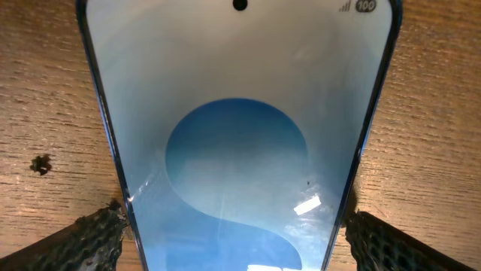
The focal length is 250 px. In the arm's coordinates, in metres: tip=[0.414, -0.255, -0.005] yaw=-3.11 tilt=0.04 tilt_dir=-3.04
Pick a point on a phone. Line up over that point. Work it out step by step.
Phone: at (237, 81)
Where the gripper would land: (238, 222)
Error right in the image ≈ -0.001 m
Error up in the image ≈ 0.055 m
Image right, in the arm's axes = (cos(yaw), sin(yaw)) = (cos(-3.11), sin(-3.11)) = (-1.000, -0.032)
Image up, in the arm's axes = (-sin(yaw), cos(yaw)) = (0.032, -1.000)
Move = error right × image right + error up × image up = -0.001 × (-1.000, -0.032) + 0.055 × (0.032, -1.000) = (0.003, -0.055) m
Target = tip + move = (0.414, -0.255) + (0.003, -0.055) = (0.417, -0.310) m
Distance to move = √(0.003² + (-0.055)²) = 0.055 m
Lined up before the move (within 0.02 m)? 0.055 ≥ 0.02, so no
